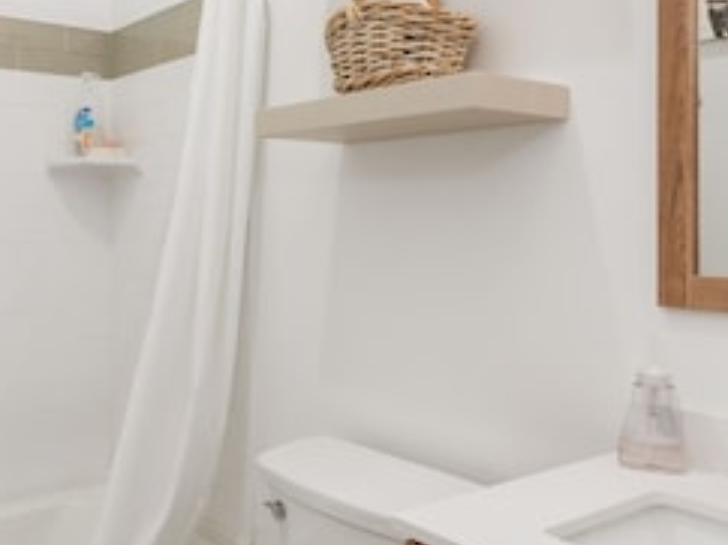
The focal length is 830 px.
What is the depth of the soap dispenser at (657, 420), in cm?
110.5
